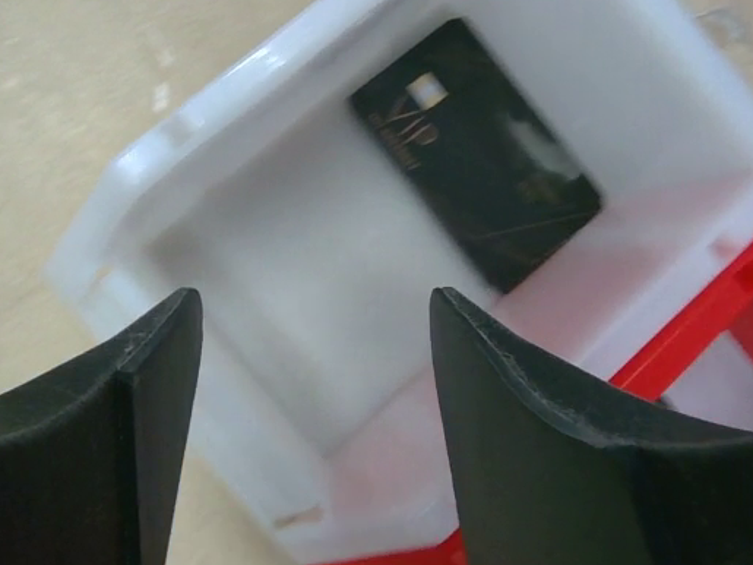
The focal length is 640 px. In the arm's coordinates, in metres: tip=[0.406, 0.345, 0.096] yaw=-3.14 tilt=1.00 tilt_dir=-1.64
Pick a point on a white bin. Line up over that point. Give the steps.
White bin: at (252, 205)
Spot straight below the gripper: (292, 298)
Offset right in the image ≈ -0.015 m
Offset up in the image ≈ 0.033 m
Image right, in the arm's axes = (cos(yaw), sin(yaw)) = (cos(-3.14), sin(-3.14)) = (-1.000, -0.002)
Image up, in the arm's axes = (-sin(yaw), cos(yaw)) = (0.002, -1.000)
Move = offset right · image right + offset up · image up = -0.015 · (-1.000, -0.002) + 0.033 · (0.002, -1.000) = (0.015, -0.033) m
Target = tip + move = (0.406, 0.345) + (0.015, -0.033) = (0.421, 0.312) m
Length of the move = √(0.015² + (-0.033)²) = 0.036 m
Lined up already (within 0.02 m)? 0.036 ≥ 0.02, so no
